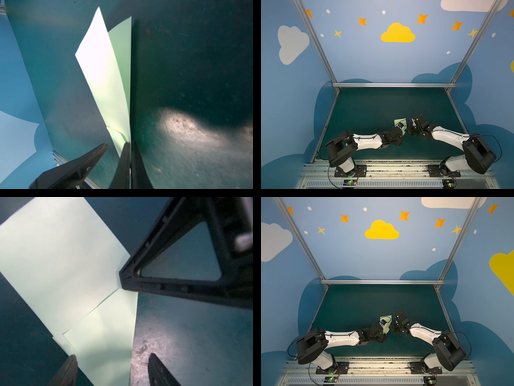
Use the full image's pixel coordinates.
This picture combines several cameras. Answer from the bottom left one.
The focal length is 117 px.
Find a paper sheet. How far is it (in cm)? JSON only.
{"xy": [55, 258], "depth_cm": 12.9}
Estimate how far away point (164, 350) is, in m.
0.134
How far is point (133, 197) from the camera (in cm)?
17.7
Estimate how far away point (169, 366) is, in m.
0.131
